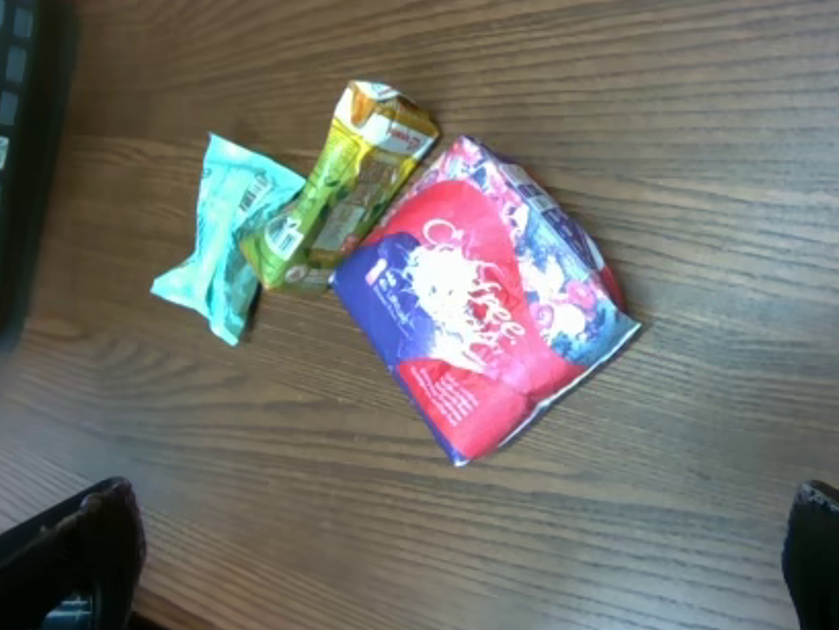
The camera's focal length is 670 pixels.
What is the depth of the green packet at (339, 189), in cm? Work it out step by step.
Physical span ≈ 13.9 cm
Edge pixels: (272, 289), (403, 95)
Span in the image = √((403 - 272)² + (289 - 95)²) = 234 px
Distance = focal length · physical span / span in the image = 670 · 13.9 / 234 = 39.8 cm
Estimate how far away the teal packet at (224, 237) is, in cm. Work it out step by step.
Physical span ≈ 11.6 cm
Edge pixels: (194, 311), (259, 155)
Span in the image = √((259 - 194)² + (311 - 155)²) = 169 px
Distance = focal length · physical span / span in the image = 670 · 11.6 / 169 = 46.0 cm
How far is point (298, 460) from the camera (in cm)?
45.2
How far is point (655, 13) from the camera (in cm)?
36.2
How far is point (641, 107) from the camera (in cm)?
36.3
